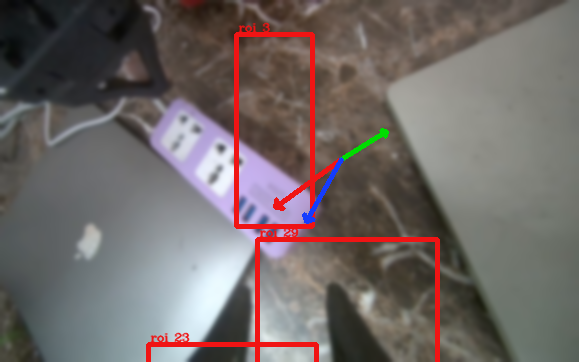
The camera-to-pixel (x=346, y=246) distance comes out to 15.2 cm.
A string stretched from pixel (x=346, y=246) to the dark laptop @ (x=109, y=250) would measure 22.1 cm.
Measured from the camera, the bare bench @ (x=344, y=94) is 17.5 cm away.
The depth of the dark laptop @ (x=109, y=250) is 19.6 cm.
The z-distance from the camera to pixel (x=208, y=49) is 22.7 cm.
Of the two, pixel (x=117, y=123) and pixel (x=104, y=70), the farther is pixel (x=117, y=123).
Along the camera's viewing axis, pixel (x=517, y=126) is 12.6 cm out.
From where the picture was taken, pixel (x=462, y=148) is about 13.2 cm away.
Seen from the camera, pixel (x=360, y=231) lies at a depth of 15.2 cm.
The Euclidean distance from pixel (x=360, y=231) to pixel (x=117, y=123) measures 27.3 cm.
